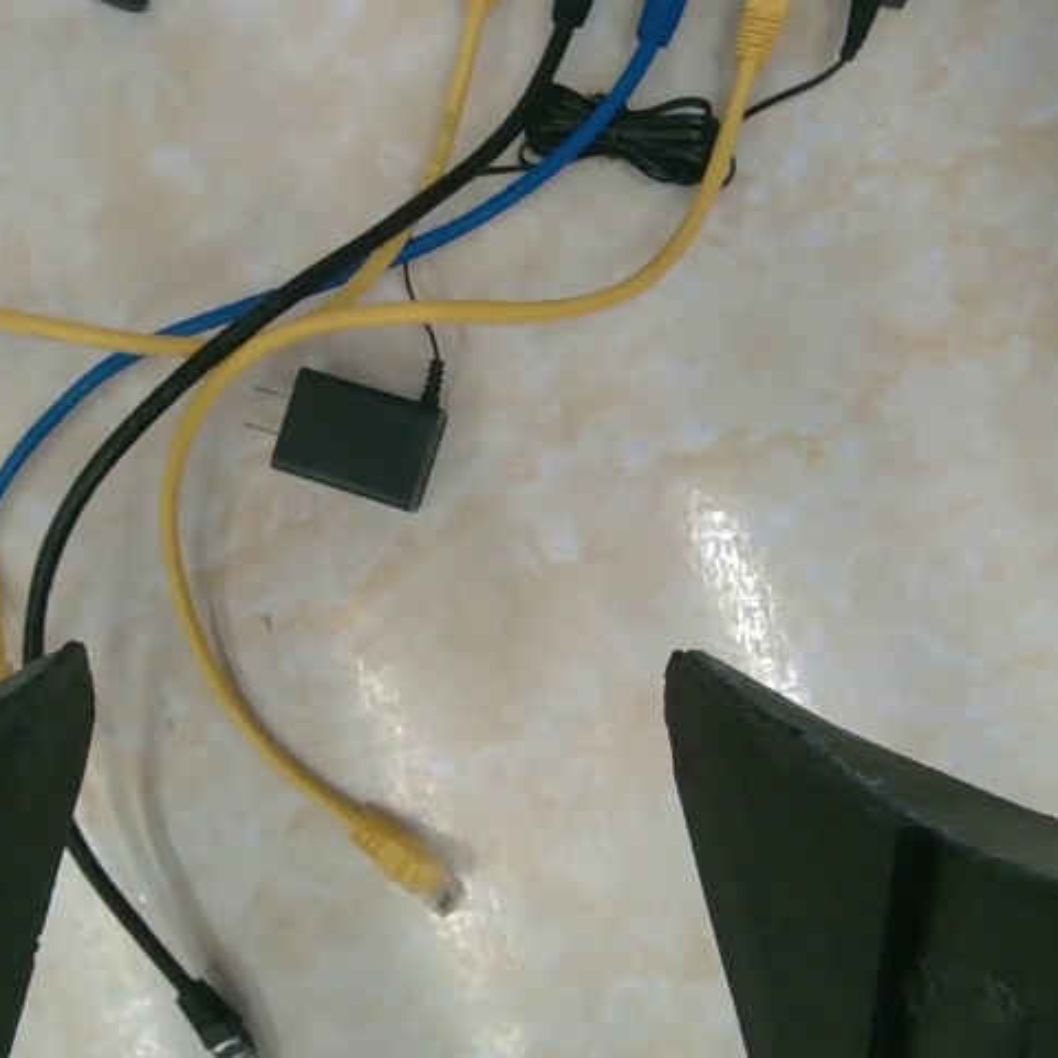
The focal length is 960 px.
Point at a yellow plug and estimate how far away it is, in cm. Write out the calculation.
Pixel: (384, 838)
Edges: (354, 815), (459, 903)
Apparent span = √((459 − 354)² + (903 − 815)²) = 137 px
True span ≈ 4.8 cm
Depth = focal length × true span ÷ apparent span = 960 × 4.8 ÷ 137 = 33.6 cm
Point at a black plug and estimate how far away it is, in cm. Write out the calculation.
Pixel: (358, 435)
Edges: (290, 401), (437, 447)
Apparent span = √((437 − 290)² + (447 − 401)²) = 154 px
True span ≈ 5.0 cm
Depth = focal length × true span ÷ apparent span = 960 × 5.0 ÷ 154 = 31.2 cm
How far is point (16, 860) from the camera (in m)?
0.12
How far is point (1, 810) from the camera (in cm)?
11.2
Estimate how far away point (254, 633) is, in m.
0.34
